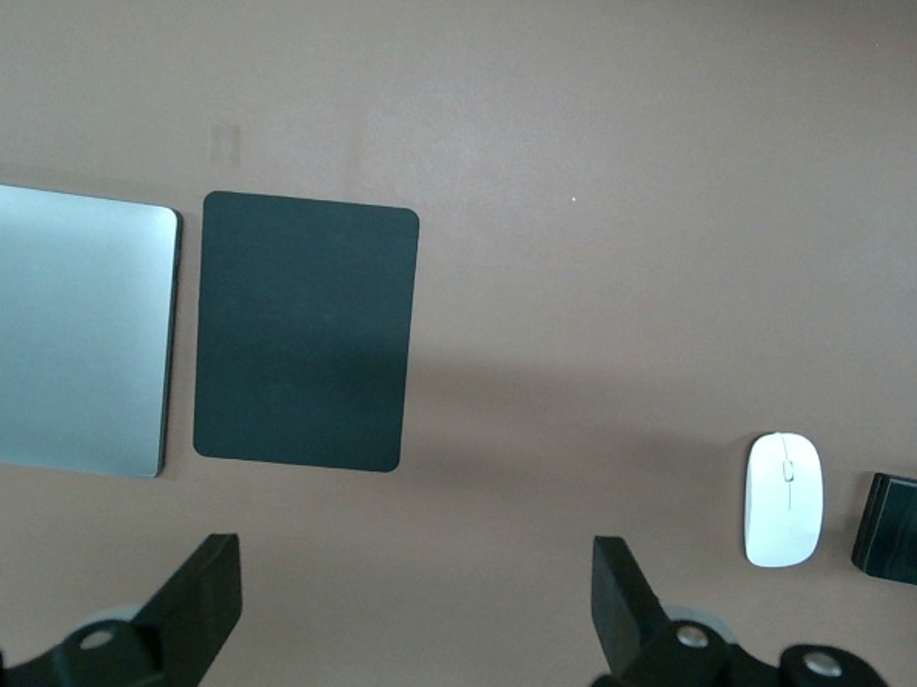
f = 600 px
How far sideways must you move the gripper to be aligned with the mouse, in centimeters? Round it. Number only. Count right as positive. 27
Looking down the gripper's axis, how far ahead of the tips is the mouse, in centimeters? Round it. Number only. 29
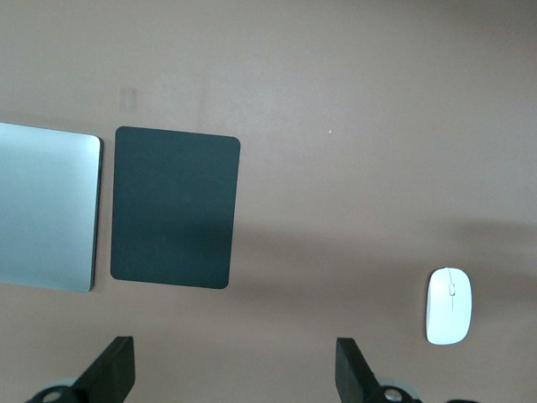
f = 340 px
How far sideways must you move the gripper to be aligned with the closed silver laptop, in centimeters? Round it. Number only. Count right as positive. -29
Looking down the gripper's axis, how far ahead of the tips is the closed silver laptop, in centimeters? Round it. Number only. 28
